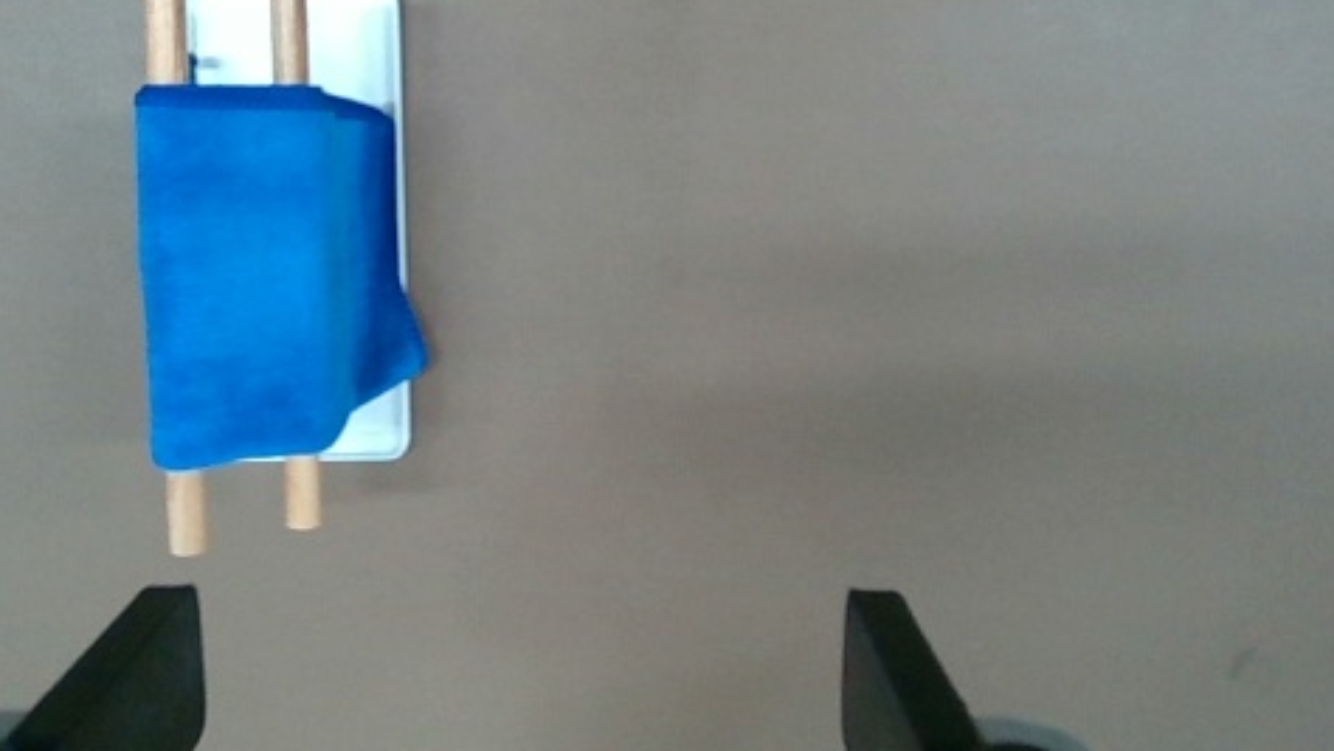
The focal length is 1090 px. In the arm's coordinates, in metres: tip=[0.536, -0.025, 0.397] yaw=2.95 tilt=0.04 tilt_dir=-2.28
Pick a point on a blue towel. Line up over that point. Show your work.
Blue towel: at (280, 316)
Spot straight below the gripper: (557, 322)
Gap right in the image ~ -0.107 m
Gap up in the image ~ 0.022 m
Image right, in the arm's axes = (cos(yaw), sin(yaw)) = (cos(2.95), sin(2.95)) = (-0.982, 0.190)
Image up, in the arm's axes = (-sin(yaw), cos(yaw)) = (-0.190, -0.982)
Move = gap right * image right + gap up * image up = -0.107 * (-0.982, 0.190) + 0.022 * (-0.190, -0.982) = (0.101, -0.042) m
Target = tip + move = (0.536, -0.025) + (0.101, -0.042) = (0.637, -0.067) m
Length of the move = sqrt(0.101**2 + (-0.042)**2) = 0.109 m
Lined up already (within 0.02 m)? 0.109 >= 0.02, so no
